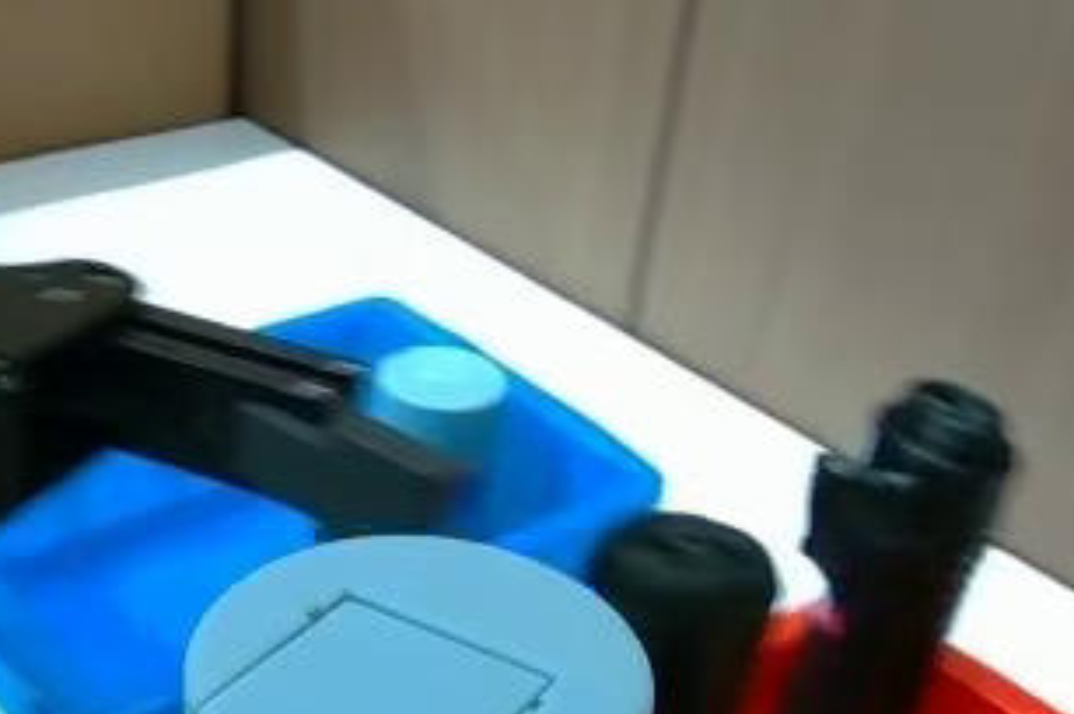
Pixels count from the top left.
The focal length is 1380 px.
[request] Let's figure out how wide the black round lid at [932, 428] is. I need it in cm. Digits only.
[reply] 3.3
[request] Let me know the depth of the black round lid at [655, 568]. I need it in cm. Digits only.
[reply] 30.1
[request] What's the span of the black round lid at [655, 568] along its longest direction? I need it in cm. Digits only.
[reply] 4.0
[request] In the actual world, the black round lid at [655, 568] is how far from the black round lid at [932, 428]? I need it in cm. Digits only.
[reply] 12.2
